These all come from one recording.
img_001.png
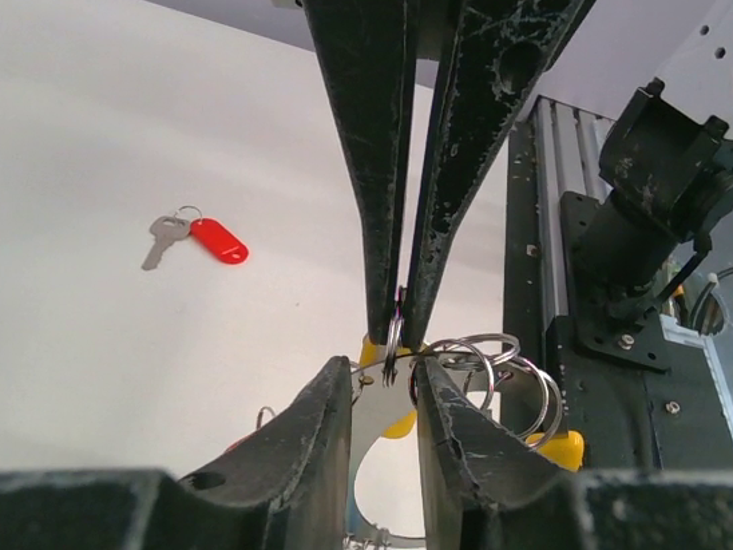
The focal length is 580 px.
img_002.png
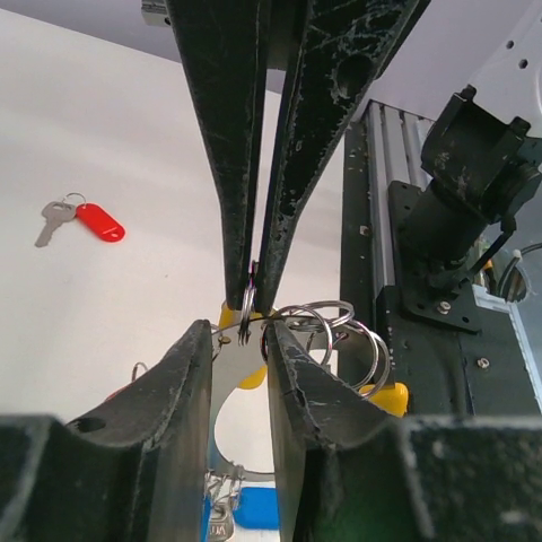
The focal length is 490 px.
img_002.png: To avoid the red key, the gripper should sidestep right.
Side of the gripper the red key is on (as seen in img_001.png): left
